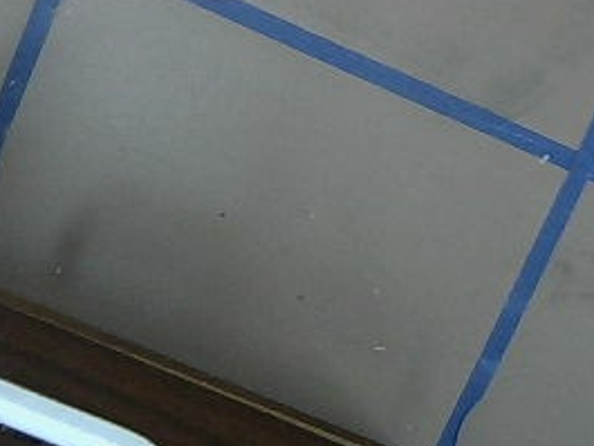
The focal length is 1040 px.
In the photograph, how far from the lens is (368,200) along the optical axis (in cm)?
47.4

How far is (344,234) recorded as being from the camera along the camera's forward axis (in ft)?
1.569

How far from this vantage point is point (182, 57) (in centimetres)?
47.1

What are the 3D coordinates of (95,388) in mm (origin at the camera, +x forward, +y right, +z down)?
(446, -80, 67)

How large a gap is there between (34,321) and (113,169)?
0.074 meters

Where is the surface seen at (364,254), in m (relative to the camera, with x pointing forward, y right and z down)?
(0.479, 0.031, 0.014)

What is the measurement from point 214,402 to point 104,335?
6.3cm

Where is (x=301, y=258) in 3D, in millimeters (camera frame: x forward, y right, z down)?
(483, 2, 16)

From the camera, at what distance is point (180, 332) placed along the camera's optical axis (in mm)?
497

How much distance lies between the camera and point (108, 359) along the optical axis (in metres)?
0.475

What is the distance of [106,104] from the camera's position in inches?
18.88

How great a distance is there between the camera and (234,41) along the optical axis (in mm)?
466

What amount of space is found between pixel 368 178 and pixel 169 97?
3.76 inches

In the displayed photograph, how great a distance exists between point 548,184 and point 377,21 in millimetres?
107

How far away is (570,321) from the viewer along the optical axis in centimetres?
47.4

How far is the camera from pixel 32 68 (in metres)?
0.480

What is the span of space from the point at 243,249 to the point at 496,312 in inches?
4.73
